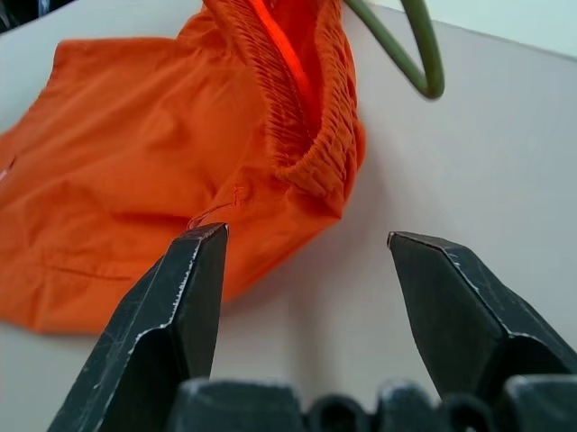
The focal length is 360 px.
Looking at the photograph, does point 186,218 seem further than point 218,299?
Yes

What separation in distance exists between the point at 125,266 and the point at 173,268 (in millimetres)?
134

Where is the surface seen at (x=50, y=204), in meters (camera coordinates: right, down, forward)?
(-0.144, -0.006, 0.219)

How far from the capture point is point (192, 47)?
297 millimetres

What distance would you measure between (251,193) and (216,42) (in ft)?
0.615

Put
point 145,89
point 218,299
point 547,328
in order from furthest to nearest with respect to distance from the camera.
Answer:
1. point 145,89
2. point 218,299
3. point 547,328

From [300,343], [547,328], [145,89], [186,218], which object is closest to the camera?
[547,328]

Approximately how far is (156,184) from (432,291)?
0.581ft

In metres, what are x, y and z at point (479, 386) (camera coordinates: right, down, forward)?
(0.035, 0.031, 0.063)

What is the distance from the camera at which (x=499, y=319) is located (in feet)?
0.195

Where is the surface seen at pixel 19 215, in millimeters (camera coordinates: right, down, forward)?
(-162, 1, 217)

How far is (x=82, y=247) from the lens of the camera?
0.651 feet

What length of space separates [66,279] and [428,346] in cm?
18.4

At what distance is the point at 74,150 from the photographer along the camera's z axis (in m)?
0.252

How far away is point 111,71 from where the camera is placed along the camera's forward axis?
0.306 m

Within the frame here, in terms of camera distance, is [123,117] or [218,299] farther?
[123,117]

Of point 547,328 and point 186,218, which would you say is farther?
point 186,218

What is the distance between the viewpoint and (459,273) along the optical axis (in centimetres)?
6.8

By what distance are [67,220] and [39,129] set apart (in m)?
0.119

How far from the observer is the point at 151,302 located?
62 millimetres

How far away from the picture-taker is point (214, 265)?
80 millimetres

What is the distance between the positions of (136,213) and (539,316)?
0.194m

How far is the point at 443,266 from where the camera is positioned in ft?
0.238
